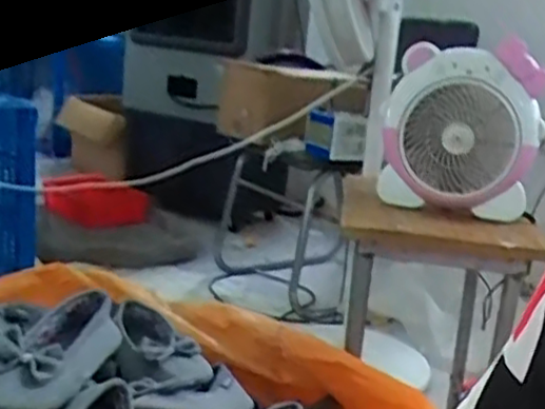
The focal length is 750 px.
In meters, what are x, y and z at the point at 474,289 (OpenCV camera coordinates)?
(0.357, 0.150, 1.303)

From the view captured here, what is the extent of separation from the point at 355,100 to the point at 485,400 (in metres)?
1.569

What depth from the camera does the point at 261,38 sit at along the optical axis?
2086 mm

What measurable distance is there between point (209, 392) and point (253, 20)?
1430 millimetres

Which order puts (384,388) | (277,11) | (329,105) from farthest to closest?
1. (277,11)
2. (329,105)
3. (384,388)

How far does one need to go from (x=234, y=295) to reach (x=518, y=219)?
117.2 centimetres

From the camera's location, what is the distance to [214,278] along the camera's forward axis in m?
2.310

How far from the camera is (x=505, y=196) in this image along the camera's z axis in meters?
1.156

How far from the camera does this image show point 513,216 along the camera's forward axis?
1144 mm

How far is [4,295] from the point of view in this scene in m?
1.463

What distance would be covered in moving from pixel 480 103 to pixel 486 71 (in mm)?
50

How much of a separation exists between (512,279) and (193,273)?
141.0 centimetres

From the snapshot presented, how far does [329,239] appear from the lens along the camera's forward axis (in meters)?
2.458

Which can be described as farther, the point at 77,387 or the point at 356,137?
the point at 356,137

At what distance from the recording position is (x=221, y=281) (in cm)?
227.1

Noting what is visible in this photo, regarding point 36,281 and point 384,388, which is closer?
point 384,388

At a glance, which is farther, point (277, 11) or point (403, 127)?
point (277, 11)

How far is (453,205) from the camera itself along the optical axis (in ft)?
3.972

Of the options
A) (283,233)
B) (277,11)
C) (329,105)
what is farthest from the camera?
(283,233)

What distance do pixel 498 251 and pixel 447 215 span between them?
0.403ft

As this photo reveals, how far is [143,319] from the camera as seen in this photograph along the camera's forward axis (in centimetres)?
111.3

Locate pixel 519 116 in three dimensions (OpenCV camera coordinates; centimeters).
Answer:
(37.3, -13.3, 111.3)

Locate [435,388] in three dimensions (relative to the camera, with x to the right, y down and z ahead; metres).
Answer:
(0.355, 0.400, 1.610)
